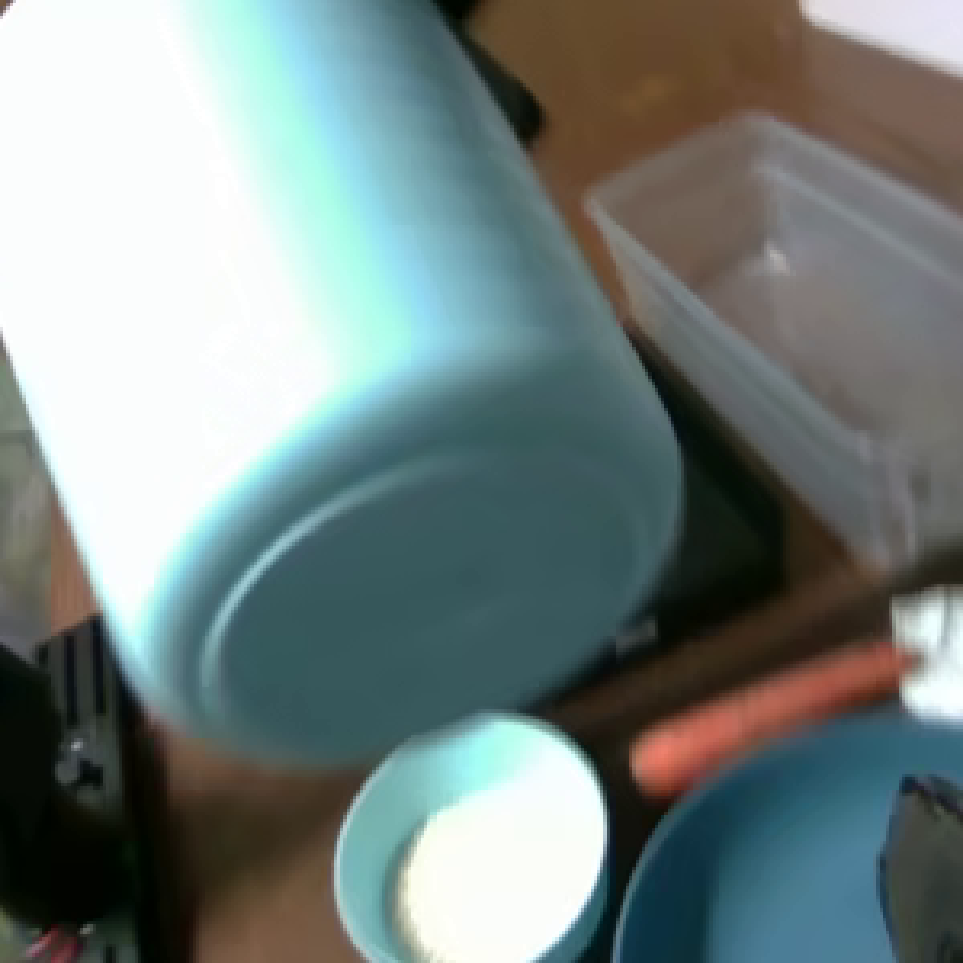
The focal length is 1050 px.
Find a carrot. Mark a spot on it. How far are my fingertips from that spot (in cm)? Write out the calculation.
Where the fingertips would meet: pixel (399, 871), depth ≈ 9.5 cm
Carrot: pixel (849, 675), depth ≈ 45.6 cm
Forward = object depth − fingertip depth = 45.6 − 9.5 = 36.1 cm
Right of the fingertips ≈ 19.7 cm
Down from the fingertips ≈ 4.7 cm
Distance = √(forward² + right² + down²) = √(36.1² + 19.7² + 4.7²) = 41.4 cm
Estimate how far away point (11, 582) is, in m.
1.095
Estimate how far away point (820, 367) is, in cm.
62.5
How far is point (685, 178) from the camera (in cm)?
68.8
